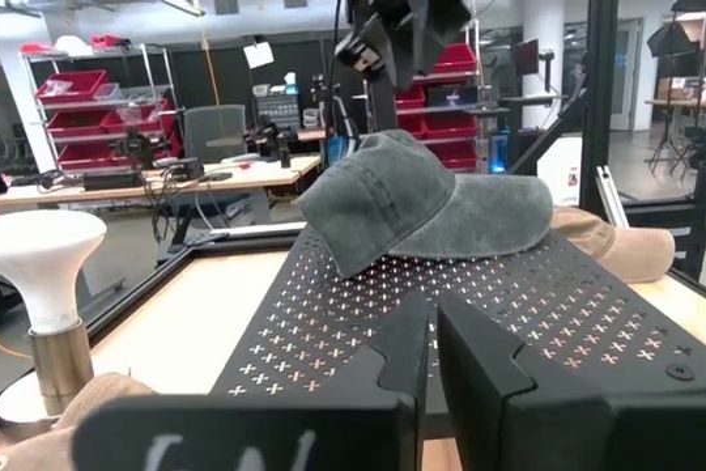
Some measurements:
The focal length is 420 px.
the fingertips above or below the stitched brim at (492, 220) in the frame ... Below
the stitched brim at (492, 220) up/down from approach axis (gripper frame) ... Down by 1.5 in
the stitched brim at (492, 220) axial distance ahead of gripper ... 8.0 in
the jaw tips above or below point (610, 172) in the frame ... Below
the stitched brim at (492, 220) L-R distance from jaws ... Right by 2.4 in
